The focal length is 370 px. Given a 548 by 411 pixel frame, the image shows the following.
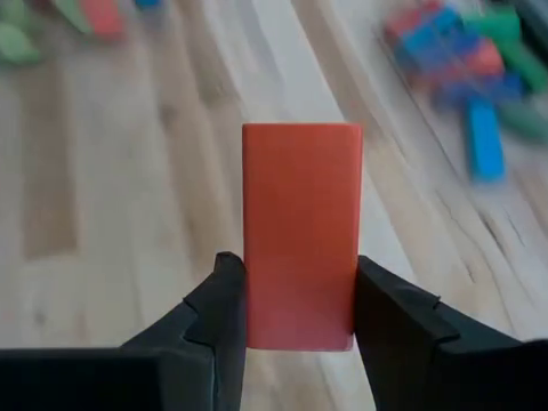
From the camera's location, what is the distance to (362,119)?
1.206 feet

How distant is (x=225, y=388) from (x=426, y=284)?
267mm

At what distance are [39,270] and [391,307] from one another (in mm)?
313

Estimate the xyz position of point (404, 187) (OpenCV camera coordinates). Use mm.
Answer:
(118, -16, 337)

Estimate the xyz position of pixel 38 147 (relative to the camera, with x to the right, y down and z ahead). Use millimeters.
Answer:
(-225, -55, 346)

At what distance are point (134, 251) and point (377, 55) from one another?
320 millimetres

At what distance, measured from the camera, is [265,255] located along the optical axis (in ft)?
0.308

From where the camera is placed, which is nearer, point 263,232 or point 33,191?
point 263,232

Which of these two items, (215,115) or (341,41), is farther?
(341,41)

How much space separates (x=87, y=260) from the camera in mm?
303

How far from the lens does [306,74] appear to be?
390 mm

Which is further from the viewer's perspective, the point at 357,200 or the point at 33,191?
the point at 33,191

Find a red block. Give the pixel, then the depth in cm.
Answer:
[301,233], 9.3 cm

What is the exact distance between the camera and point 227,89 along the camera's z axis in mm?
380

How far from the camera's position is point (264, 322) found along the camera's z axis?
0.315ft

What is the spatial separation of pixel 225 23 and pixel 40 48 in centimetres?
20.5

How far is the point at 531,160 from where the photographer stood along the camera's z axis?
35.1 centimetres

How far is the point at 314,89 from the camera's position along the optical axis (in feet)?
1.255
